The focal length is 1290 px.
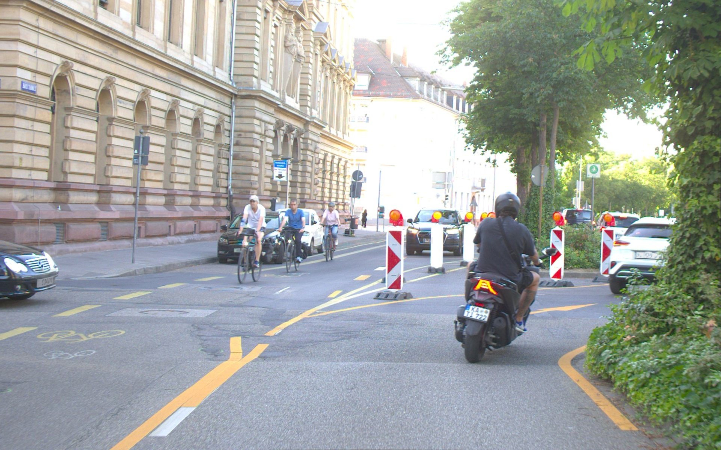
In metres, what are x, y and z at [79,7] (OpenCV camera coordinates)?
(-6.37, -4.84, 29.38)

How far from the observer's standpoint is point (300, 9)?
5660 cm

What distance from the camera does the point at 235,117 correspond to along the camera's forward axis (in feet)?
156

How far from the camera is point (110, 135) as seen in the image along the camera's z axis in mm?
34436

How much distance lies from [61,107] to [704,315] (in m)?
21.4

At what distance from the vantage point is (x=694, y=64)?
10675mm

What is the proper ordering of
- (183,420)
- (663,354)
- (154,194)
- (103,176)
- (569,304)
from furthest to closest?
(154,194) > (103,176) > (569,304) > (663,354) > (183,420)

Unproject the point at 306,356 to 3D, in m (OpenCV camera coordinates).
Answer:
(-0.53, 1.39, 13.17)

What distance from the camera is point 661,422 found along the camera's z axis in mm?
9123

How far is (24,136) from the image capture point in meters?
27.4

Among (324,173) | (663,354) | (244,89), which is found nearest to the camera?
(663,354)

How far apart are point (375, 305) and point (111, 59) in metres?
15.2

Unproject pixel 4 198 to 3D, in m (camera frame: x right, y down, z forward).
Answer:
(-7.54, -0.45, 27.45)

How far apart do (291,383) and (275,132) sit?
40.3 meters

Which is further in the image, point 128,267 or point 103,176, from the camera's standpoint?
point 103,176

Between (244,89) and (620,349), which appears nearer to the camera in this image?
(620,349)

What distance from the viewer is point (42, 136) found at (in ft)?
92.7

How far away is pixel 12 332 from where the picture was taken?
15.6m

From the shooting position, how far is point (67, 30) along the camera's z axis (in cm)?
2955

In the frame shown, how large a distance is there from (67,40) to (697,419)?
23604 millimetres

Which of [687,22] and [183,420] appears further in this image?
[687,22]

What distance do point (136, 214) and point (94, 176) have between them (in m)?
3.24

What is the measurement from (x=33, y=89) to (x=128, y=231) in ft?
25.0
